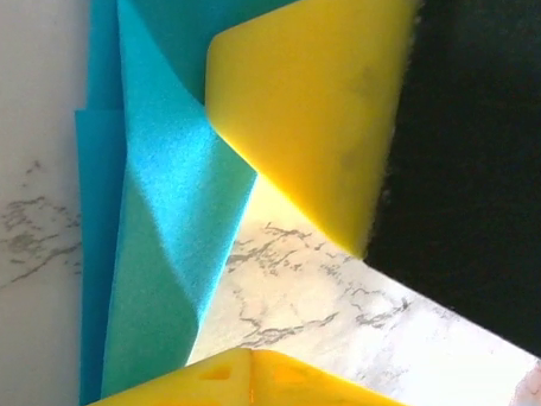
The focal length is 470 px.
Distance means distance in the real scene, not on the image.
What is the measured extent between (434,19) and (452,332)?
0.158m

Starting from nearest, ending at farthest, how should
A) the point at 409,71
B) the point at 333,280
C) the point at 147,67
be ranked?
the point at 409,71 < the point at 147,67 < the point at 333,280

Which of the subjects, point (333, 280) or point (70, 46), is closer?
point (70, 46)

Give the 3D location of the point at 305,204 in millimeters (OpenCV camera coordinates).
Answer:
(5, 0, 64)

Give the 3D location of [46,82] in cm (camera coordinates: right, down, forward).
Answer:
(-3.2, -1.7, 6.5)

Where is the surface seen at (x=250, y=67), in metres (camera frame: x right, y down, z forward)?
(-0.003, -0.020, 0.069)

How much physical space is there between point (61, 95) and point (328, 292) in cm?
8.0

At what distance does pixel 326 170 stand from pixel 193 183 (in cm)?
2.9

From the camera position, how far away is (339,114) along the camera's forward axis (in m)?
0.058

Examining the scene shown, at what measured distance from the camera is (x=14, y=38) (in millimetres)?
61

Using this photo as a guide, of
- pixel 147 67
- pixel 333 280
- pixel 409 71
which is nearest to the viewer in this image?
pixel 409 71

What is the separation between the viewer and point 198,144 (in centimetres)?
8.0

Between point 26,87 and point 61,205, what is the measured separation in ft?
0.057

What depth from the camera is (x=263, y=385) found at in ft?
0.237

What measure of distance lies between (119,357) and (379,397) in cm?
4.3

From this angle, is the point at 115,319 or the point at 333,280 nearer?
the point at 115,319

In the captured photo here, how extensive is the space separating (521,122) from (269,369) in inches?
2.10

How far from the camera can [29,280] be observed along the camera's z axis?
0.220 feet

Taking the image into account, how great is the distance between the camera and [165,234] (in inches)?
3.12

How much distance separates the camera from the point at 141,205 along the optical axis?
0.248 feet

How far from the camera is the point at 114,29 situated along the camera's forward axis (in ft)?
0.226

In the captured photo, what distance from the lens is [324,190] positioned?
2.42 inches

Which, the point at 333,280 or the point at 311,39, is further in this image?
the point at 333,280
